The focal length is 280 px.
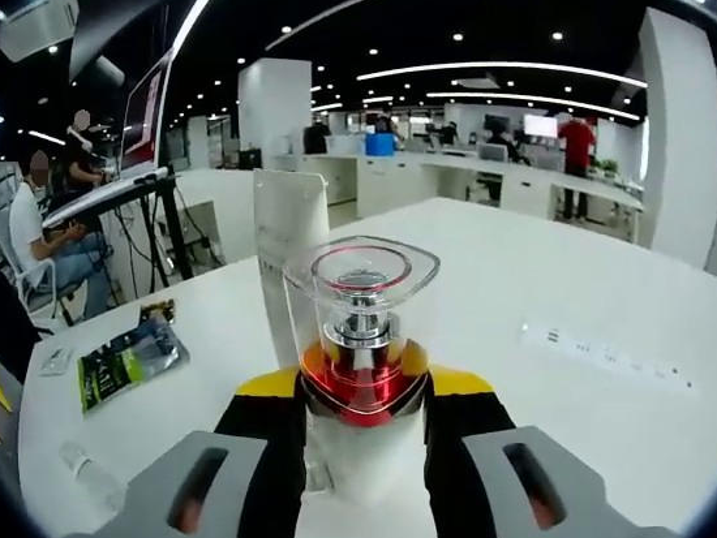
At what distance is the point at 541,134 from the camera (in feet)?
10.859

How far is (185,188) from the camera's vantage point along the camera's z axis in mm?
1527

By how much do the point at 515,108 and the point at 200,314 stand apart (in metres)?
5.896

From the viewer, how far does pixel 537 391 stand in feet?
0.633

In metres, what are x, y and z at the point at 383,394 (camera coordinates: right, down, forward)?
(0.008, 0.039, 0.080)

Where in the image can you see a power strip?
(605, 356)

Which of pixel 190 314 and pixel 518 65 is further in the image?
pixel 518 65

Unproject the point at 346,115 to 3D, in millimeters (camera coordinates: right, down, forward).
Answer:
(-243, -2871, 4598)

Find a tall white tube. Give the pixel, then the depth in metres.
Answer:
[286, 236], 0.107 metres

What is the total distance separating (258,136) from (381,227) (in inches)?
166.79

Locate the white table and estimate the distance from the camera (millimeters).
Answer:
(570,282), 354 millimeters

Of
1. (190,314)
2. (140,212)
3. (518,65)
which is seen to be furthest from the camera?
(518,65)

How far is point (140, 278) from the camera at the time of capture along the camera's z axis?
4.344 feet

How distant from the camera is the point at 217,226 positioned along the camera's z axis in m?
1.705

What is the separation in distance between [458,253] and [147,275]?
1734 mm

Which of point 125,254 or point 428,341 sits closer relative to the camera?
point 428,341

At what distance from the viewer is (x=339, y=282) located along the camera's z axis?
0.077 meters

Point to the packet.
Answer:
(131, 356)

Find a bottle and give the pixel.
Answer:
[361, 295]

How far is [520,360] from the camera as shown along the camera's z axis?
0.232 m

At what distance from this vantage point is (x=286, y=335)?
0.137 metres

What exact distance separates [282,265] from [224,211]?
186.5 centimetres
